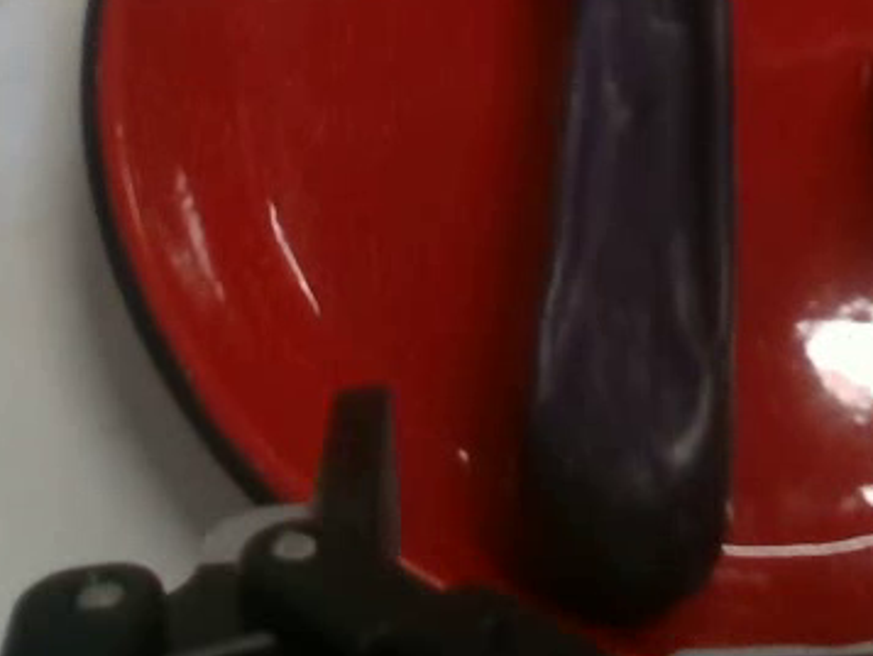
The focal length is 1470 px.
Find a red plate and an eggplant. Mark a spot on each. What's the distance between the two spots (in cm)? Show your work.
Red plate: pixel (328, 28), depth ≈ 30.4 cm
Eggplant: pixel (632, 365), depth ≈ 24.4 cm
Offset across the image ≈ 8.2 cm
Depth offset = 30.4 - 24.4 = 6.0 cm
Distance = sqrt(offset across the image^2 + depth offset^2) = sqrt(8.2^2 + 6.0^2) = 10.2 cm
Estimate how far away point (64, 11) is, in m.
0.31
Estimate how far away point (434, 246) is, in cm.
28.4
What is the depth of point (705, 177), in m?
0.26
